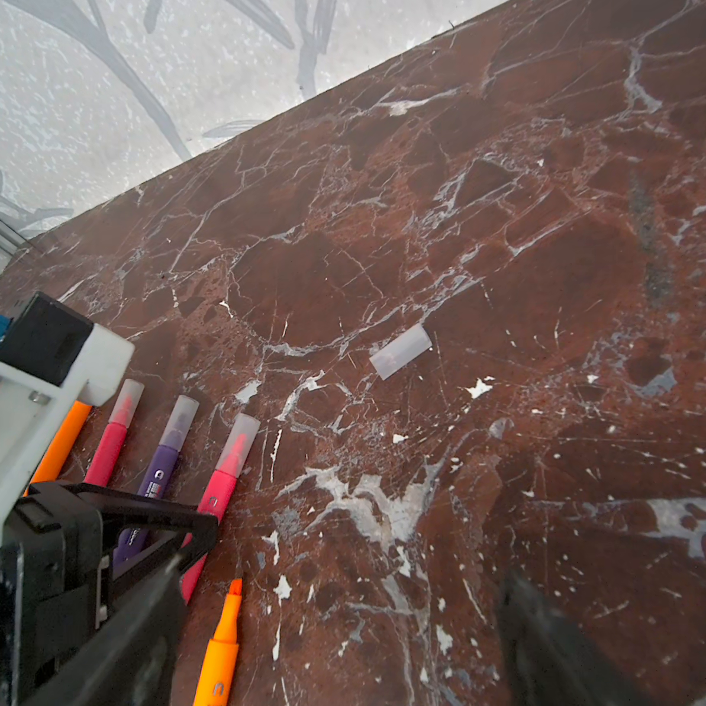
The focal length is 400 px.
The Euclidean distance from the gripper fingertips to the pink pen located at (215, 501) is 162 mm.
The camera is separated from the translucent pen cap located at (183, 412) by 289 mm.
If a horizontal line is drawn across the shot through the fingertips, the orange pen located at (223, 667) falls below it.
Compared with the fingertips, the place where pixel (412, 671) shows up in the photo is lower.
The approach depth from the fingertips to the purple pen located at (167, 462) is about 151 mm.
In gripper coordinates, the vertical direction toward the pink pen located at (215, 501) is down.
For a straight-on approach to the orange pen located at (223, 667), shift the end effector 54 mm left and 122 mm down.
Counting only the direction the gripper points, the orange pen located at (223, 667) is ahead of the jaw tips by 46 mm.
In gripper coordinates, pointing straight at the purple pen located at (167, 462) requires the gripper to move down.
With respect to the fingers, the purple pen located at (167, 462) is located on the left.
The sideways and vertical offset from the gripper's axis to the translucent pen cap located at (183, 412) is 111 mm left and 74 mm down.
